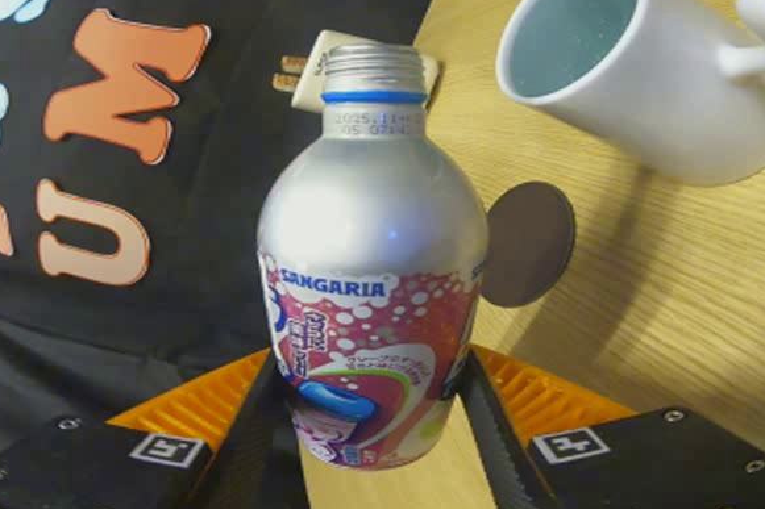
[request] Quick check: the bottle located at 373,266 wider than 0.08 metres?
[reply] no
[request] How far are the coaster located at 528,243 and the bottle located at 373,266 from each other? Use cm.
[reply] ~13.7 centimetres
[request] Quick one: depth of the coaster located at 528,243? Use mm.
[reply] ~202 millimetres
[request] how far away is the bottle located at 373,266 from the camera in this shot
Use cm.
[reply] ~9.3 centimetres
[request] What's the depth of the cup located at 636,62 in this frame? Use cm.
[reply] ~7.6 centimetres
